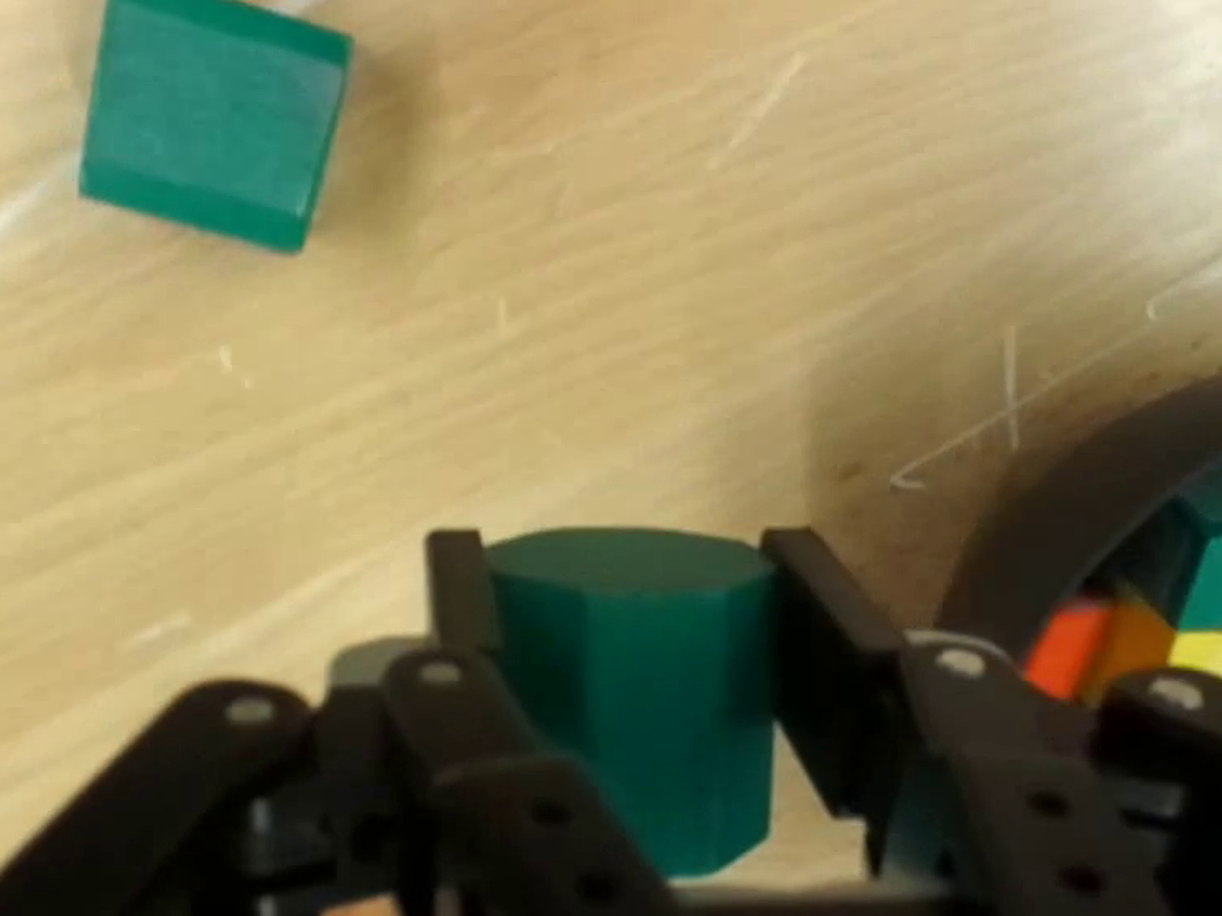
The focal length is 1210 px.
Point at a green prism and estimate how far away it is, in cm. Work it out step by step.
Position in the image: (219, 79)
Opposite edges: (94, 79), (329, 144)
Apparent span = sqrt((329 - 94)^2 + (144 - 79)^2) = 244 px
True span: about 3.8 cm
Depth = focal length * true span / apparent span = 1210 * 3.8 / 244 = 18.8 cm
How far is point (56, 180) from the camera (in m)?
0.233
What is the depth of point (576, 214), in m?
0.239
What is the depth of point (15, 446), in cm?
25.1
